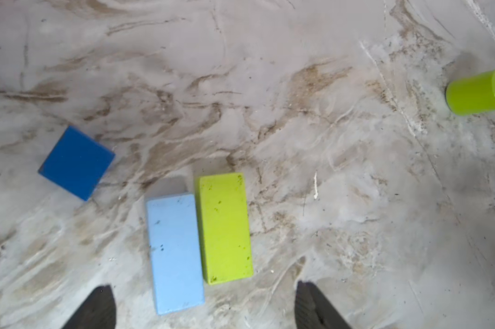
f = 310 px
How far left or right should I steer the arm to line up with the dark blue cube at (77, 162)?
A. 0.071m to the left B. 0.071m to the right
A.
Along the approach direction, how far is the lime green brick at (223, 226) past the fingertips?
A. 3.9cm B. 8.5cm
B.
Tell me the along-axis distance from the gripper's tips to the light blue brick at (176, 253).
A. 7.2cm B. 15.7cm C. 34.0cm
A.
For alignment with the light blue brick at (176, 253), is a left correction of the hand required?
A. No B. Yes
B.
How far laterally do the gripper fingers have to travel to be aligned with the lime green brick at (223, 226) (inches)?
0.4in to the right
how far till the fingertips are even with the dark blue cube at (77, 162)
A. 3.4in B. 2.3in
A.
